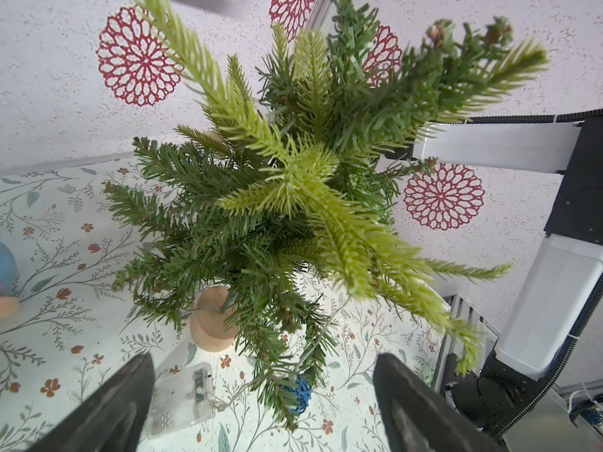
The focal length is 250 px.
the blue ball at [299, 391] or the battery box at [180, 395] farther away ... the battery box
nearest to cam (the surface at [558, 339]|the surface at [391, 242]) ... the surface at [391, 242]
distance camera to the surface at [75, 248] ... 33.8 cm
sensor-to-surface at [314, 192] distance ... 10.8 cm
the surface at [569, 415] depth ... 37.8 cm
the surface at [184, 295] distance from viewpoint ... 21.2 cm
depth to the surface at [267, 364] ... 18.4 cm
